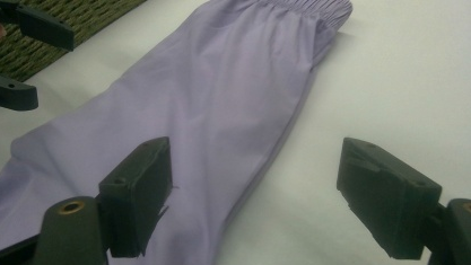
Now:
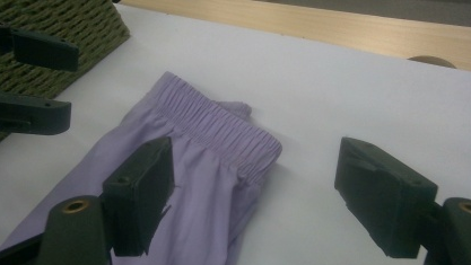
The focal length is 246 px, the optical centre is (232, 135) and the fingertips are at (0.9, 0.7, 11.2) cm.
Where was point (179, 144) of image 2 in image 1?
[263, 11]
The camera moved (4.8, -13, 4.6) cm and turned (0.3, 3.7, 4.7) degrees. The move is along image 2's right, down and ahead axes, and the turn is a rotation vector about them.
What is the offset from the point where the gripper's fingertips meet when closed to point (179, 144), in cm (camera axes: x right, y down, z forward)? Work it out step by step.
Same point in image 1: (263, 11)
Lens distortion: small
Corrected for the turn = (263, 11) rotated by (-0.3, -3.7, -4.7) degrees = (237, 12)
Parallax in y = 12 − 144 = -132 px
Pixels from centre = 12 − 135 = -123 px
Depth = (focal length × move down − pixels from centre × move ahead) ÷ parallax = (246 × (-13) − (-123) × 4.6) ÷ (-132) = (-3198 − (-565.8)) ÷ (-132) = -2632.2 ÷ (-132) = 19.9 cm
Right of the camera = (x − centre x) × depth ÷ focal length = (179 − 232) × 19.9 ÷ 246 = -4.3 cm
Down from the camera = (y − centre y) × depth ÷ focal length = (144 − 135) × 19.9 ÷ 246 = 0.7 cm
From the fingertips = (right, down, depth) − fingertips = (-4.3, 0.7, 19.9) − (0.9, 0.7, 11.2) = (-5.2, 0.0, 8.7) cm
Between the fingers? no
